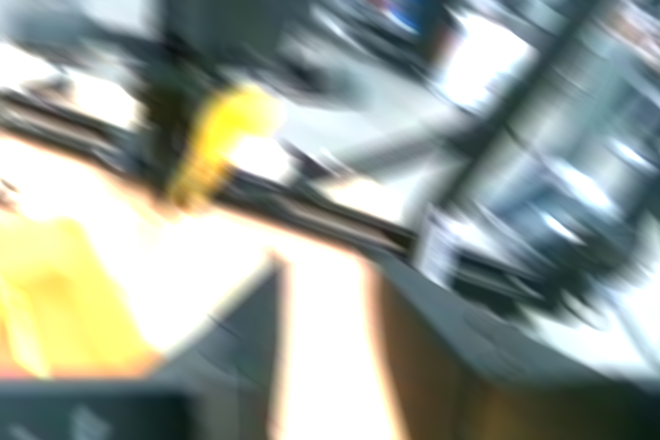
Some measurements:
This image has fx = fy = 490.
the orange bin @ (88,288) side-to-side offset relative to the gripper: Left: 200 millimetres.
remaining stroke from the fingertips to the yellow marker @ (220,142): 162 millimetres.
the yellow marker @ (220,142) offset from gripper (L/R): Left: 47 millimetres.
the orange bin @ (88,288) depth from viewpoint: 461 millimetres.
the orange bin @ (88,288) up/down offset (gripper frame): Down: 186 millimetres.
